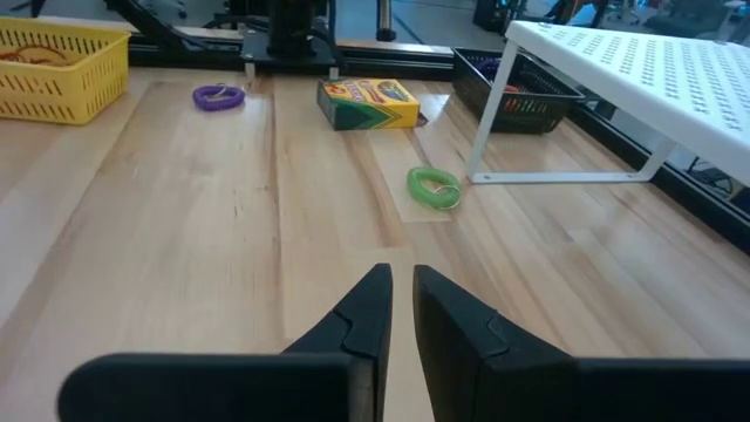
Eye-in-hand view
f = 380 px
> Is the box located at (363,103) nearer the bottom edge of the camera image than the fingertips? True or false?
False
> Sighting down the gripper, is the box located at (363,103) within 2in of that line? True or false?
True
